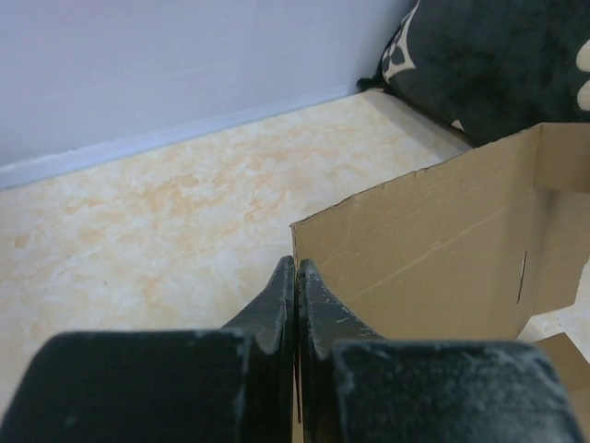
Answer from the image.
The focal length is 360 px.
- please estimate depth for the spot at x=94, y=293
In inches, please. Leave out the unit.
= 15.0
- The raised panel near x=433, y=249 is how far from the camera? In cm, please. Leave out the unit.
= 25.1
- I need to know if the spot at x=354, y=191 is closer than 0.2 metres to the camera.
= nope
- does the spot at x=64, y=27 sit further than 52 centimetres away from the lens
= nope
